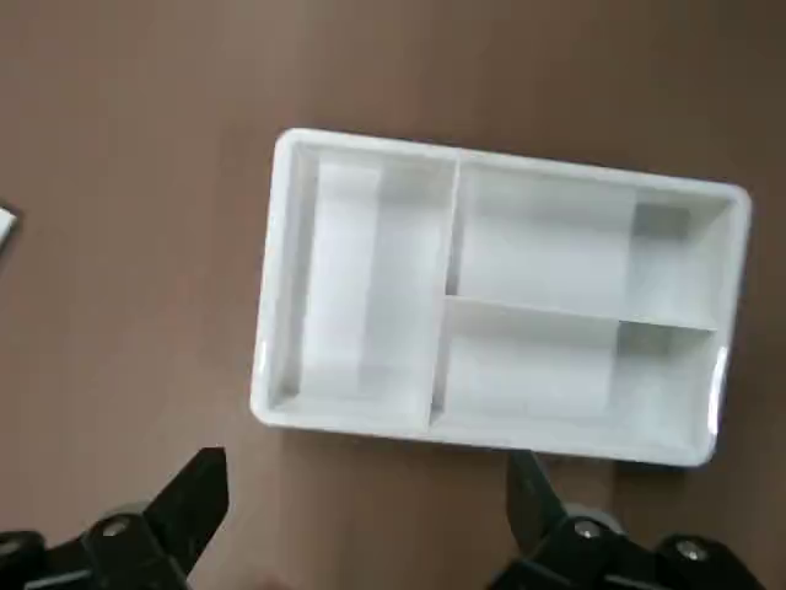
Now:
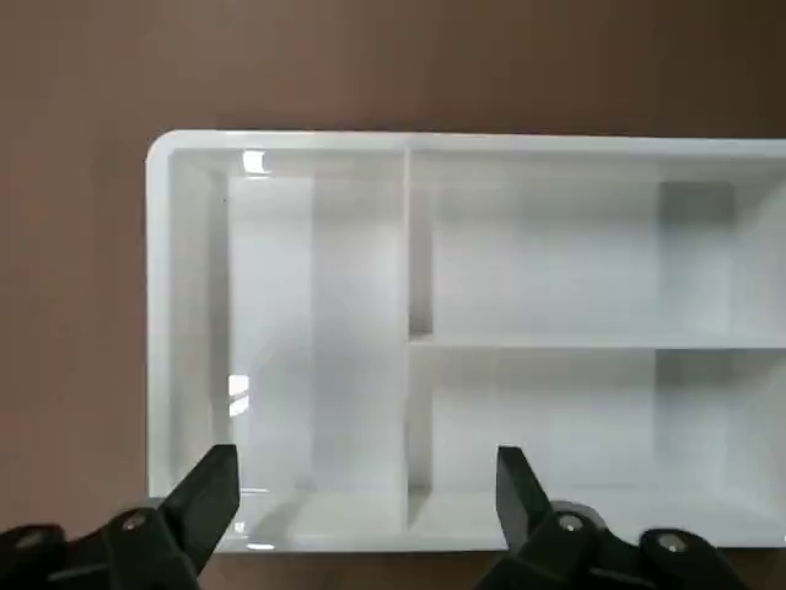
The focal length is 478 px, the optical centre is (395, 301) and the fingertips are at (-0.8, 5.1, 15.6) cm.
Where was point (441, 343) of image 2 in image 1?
[467, 299]
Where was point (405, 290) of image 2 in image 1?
[446, 259]
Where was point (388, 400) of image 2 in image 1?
[422, 338]
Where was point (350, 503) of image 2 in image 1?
[383, 409]
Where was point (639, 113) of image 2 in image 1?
[628, 150]
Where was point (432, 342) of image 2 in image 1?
[461, 298]
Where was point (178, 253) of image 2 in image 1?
[287, 215]
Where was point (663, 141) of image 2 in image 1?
[640, 176]
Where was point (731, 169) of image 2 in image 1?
[689, 200]
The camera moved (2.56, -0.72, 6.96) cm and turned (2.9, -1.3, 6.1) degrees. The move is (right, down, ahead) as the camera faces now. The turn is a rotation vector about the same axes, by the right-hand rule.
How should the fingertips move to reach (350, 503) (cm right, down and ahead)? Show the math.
Match in image 1: (383, 409)
Lens distortion: small
With the camera's turn undone = (383, 409) rotated by (-2.9, 1.3, -6.1) degrees = (407, 435)
Shift in y = 435 - 503 = -68 px
Pixels from centre = 435 - 301 = 134 px
Depth = (focal length · move down - pixels from centre · move ahead) / shift = (478 · (-0.72) - 134 · 6.96) / (-68) = (-344.16 - 932.64) / (-68) = -1276.8 / (-68) = 18.8 cm
Right of the camera = (x - centre x) · depth / focal length = (350 - 395) · 18.8 / 478 = -1.8 cm
Down from the camera = (y - centre y) · depth / focal length = (503 - 301) · 18.8 / 478 = 7.9 cm
From the fingertips = (right, down, depth) - fingertips = (-1.8, 7.9, 18.8) - (-0.8, 5.1, 15.6) = (-1.0, 2.8, 3.2) cm
If I closed now, would that point be between the fingertips? no
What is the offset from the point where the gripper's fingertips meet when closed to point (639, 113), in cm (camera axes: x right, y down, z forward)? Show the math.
Match in image 1: (628, 150)
Lens distortion: small
With the camera's turn undone = (628, 150) rotated by (-2.9, 1.3, -6.1) degrees = (622, 150)
Shift in y = 150 - 113 = 37 px
Pixels from centre = 150 - 301 = -151 px
Depth = (focal length · move down - pixels from centre · move ahead) / shift = (478 · (-0.72) - (-151) · 6.96) / 37 = (-344.16 - (-1050.96)) / 37 = 706.8 / 37 = 19.1 cm
Right of the camera ≈ 9.9 cm
Down from the camera ≈ -7.6 cm
From the fingertips = (right, down, depth) - fingertips = (9.9, -7.6, 19.1) - (-0.8, 5.1, 15.6) = (10.7, -12.7, 3.5) cm
If I closed now, would that point be between the fingertips? no
